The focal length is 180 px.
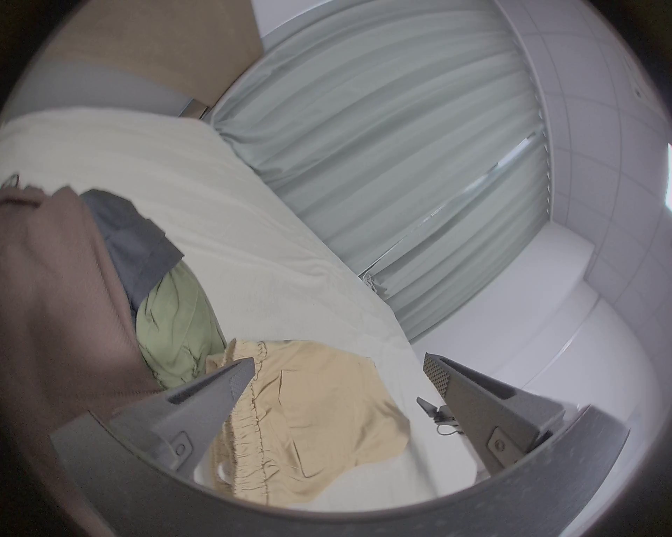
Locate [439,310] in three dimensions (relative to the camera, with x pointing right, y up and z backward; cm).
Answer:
(116.6, -47.0, -184.0)

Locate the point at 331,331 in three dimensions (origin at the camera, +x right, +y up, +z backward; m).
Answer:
(-0.011, -0.164, -0.456)

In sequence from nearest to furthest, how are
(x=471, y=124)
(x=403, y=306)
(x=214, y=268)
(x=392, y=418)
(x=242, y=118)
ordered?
(x=214, y=268) → (x=392, y=418) → (x=242, y=118) → (x=471, y=124) → (x=403, y=306)

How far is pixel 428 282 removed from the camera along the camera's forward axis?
5.292ft

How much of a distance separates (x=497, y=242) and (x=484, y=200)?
62.8cm

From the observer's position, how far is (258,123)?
2.383 ft

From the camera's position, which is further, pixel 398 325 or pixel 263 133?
pixel 398 325

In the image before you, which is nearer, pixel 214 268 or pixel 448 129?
pixel 214 268

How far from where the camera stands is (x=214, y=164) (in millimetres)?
477

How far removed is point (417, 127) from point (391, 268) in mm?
1023

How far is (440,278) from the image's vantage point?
63.21 inches

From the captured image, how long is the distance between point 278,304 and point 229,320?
0.13m

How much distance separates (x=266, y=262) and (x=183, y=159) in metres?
0.35

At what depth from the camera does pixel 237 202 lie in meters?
0.47

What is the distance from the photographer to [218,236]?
31.1 centimetres

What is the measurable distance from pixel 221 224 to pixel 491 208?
1.88 m

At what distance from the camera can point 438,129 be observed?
86.8 cm

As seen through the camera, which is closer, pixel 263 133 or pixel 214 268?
pixel 214 268

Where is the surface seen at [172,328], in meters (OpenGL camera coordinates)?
(-0.153, -0.056, -0.130)

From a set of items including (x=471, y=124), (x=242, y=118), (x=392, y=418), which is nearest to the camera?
(x=392, y=418)

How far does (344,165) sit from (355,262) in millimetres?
680

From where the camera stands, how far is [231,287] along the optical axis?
271mm

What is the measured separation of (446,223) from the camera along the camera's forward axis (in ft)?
4.19
